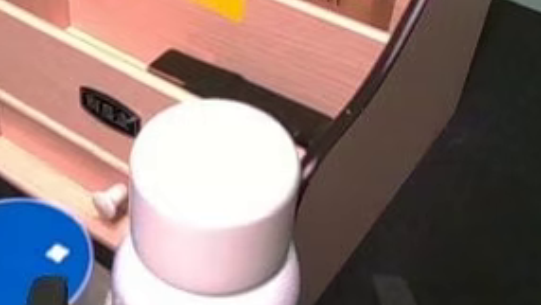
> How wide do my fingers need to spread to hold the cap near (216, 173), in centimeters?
3.3 centimetres
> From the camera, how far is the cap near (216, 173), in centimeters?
15.0 centimetres
